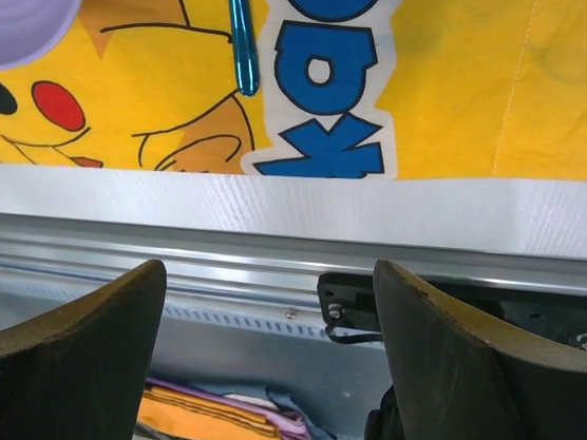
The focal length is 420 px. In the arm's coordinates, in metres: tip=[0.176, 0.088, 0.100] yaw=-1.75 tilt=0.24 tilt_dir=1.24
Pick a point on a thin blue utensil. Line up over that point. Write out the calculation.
Thin blue utensil: at (240, 12)
Where the gripper would land: (311, 121)
Gap right in the image ≈ -0.034 m
Gap up in the image ≈ 0.052 m
Image right, in the arm's axes = (cos(yaw), sin(yaw)) = (cos(-1.75), sin(-1.75)) = (-0.178, -0.984)
Image up, in the arm's axes = (-sin(yaw), cos(yaw)) = (0.984, -0.178)
Move = gap right × image right + gap up × image up = -0.034 × (-0.178, -0.984) + 0.052 × (0.984, -0.178) = (0.057, 0.024) m
Target = tip + move = (0.176, 0.088) + (0.057, 0.024) = (0.233, 0.112) m
Length of the move = √(0.057² + 0.024²) = 0.062 m
Lined up already (within 0.02 m)? 0.062 ≥ 0.02, so no
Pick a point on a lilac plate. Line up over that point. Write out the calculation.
Lilac plate: at (10, 3)
Where the gripper would land: (311, 121)
Gap right in the image ≈ -0.144 m
Gap up in the image ≈ 0.046 m
Image right, in the arm's axes = (cos(yaw), sin(yaw)) = (cos(-1.75), sin(-1.75)) = (-0.178, -0.984)
Image up, in the arm's axes = (-sin(yaw), cos(yaw)) = (0.984, -0.178)
Move = gap right × image right + gap up × image up = -0.144 × (-0.178, -0.984) + 0.046 × (0.984, -0.178) = (0.071, 0.134) m
Target = tip + move = (0.176, 0.088) + (0.071, 0.134) = (0.247, 0.222) m
Length of the move = √(0.071² + 0.134²) = 0.152 m
Lined up already (within 0.02 m)? 0.152 ≥ 0.02, so no
